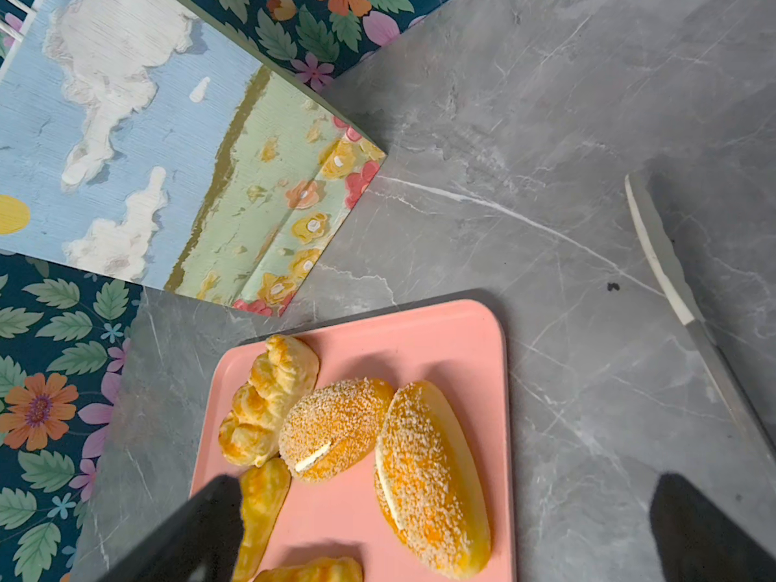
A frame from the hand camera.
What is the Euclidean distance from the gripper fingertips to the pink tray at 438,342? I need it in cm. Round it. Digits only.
25
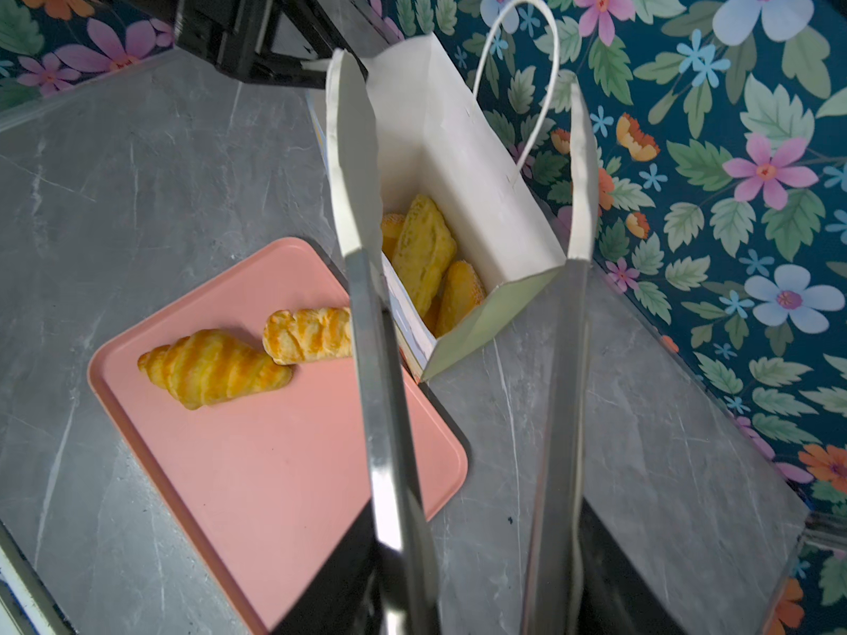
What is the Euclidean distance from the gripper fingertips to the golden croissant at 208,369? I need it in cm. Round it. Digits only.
40
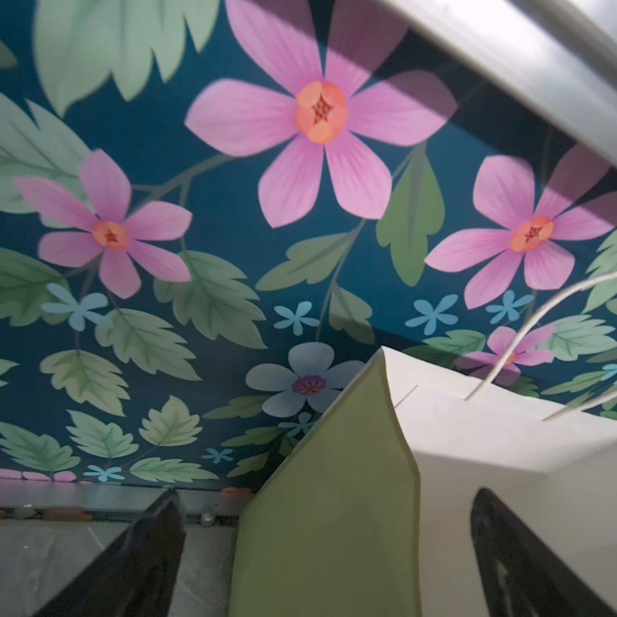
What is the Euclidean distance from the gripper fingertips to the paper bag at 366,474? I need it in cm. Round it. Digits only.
7
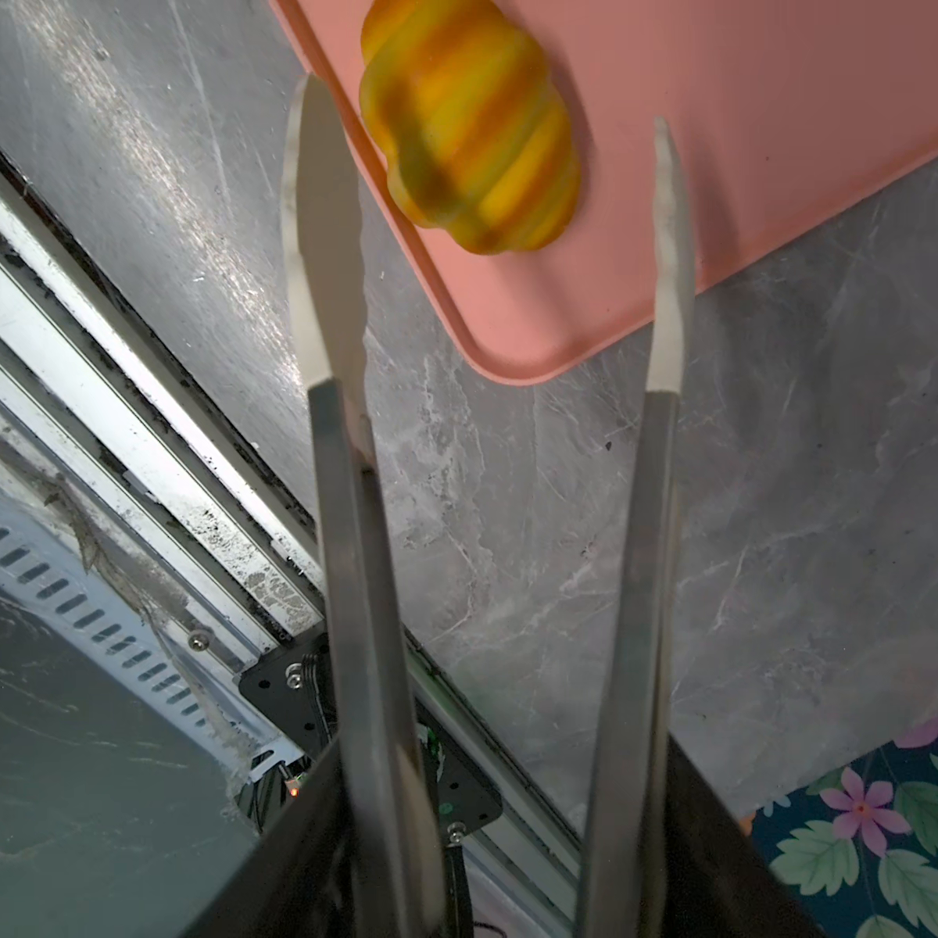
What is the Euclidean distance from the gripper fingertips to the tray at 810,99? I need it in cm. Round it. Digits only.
26
